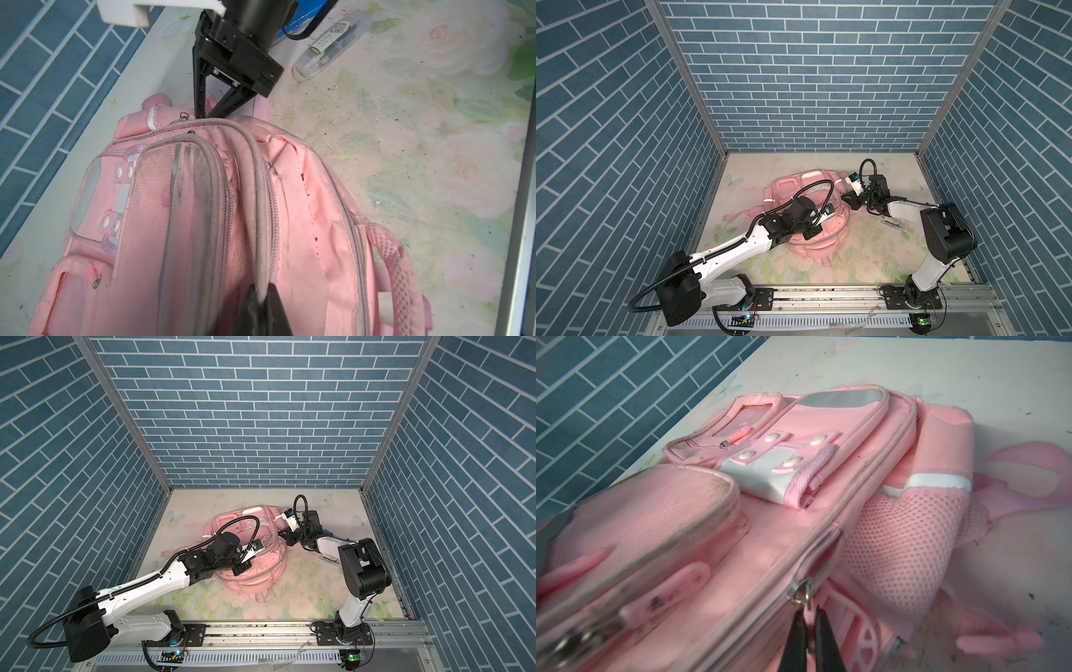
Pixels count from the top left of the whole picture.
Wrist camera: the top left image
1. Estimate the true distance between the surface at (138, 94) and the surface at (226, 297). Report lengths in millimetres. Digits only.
472
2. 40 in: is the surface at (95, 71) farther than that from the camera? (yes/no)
No.
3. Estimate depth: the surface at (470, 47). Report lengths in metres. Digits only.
0.260
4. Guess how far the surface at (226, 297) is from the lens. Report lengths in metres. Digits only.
0.094
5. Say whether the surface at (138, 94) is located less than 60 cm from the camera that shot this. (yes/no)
Yes.
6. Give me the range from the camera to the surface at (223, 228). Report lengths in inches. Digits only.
4.0
